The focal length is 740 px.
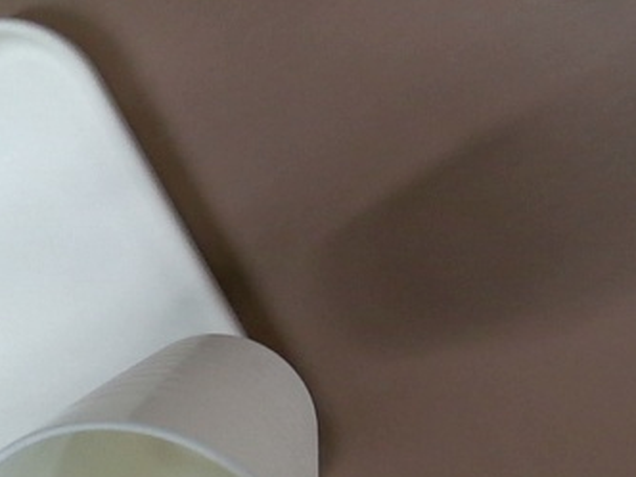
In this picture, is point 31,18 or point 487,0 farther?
point 31,18

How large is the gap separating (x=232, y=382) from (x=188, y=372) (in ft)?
0.036

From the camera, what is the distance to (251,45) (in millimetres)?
257

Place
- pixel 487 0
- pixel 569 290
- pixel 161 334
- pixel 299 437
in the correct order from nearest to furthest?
pixel 299 437 → pixel 487 0 → pixel 569 290 → pixel 161 334

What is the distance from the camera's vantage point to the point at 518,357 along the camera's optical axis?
0.270 m

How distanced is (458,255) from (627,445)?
0.100 metres

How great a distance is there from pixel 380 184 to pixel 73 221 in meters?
0.115

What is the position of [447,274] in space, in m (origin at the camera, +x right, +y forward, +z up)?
(0.047, 0.267, -0.013)

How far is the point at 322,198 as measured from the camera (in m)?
0.267

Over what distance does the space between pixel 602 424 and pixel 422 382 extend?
70 mm

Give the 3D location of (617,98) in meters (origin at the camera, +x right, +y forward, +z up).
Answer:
(0.098, 0.240, 0.045)

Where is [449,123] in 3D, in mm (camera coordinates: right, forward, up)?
(45, 252, 38)

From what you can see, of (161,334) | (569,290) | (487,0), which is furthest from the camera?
(161,334)

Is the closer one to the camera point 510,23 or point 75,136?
point 510,23

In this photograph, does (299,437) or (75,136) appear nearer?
(299,437)

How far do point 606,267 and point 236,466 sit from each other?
16.6 centimetres

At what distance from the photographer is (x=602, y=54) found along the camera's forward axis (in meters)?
0.237

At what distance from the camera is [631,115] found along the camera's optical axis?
9.46 inches

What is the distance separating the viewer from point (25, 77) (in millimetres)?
269

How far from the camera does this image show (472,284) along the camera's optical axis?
26.6 cm

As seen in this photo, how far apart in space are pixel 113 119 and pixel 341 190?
0.275 ft

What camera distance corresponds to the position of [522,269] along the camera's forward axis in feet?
0.856

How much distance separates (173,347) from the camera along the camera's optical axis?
0.230m
